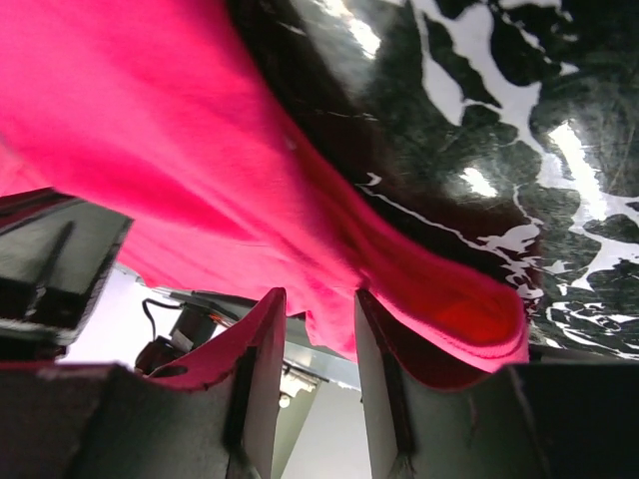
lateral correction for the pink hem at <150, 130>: Left
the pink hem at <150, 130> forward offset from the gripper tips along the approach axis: 1.6 cm
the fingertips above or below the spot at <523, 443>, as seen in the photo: Above
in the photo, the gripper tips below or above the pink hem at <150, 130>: Below
